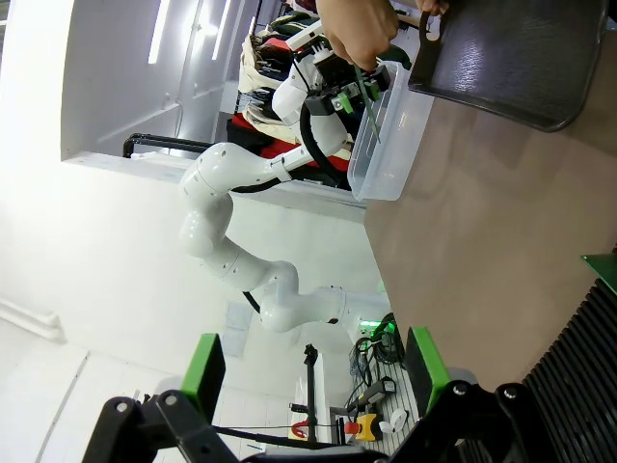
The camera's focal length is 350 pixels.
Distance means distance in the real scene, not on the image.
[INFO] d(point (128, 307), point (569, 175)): 287.5 cm
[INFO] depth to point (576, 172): 28.8 cm
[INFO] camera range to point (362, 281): 227.3 cm
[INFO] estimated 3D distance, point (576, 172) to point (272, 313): 81.2 cm
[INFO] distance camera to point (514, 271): 37.2 cm
